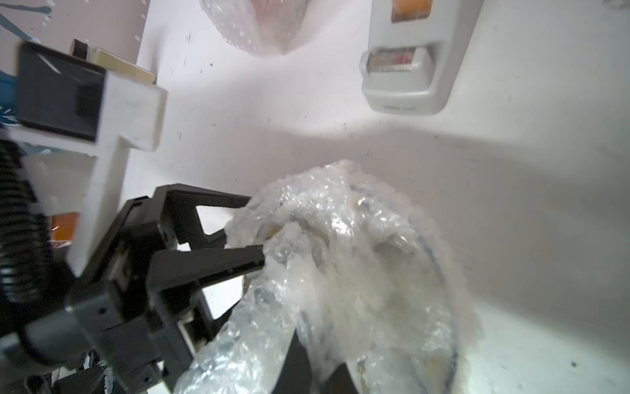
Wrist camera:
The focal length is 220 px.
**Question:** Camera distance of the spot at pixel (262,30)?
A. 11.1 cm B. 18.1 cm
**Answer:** B. 18.1 cm

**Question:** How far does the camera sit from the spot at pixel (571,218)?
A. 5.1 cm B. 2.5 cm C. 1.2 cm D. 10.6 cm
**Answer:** D. 10.6 cm

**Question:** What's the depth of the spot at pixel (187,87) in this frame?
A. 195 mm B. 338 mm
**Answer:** B. 338 mm

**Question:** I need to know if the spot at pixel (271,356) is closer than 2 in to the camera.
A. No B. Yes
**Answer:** A. No

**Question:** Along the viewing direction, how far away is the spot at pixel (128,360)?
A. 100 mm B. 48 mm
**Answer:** A. 100 mm

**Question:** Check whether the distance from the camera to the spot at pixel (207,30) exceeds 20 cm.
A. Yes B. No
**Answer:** A. Yes

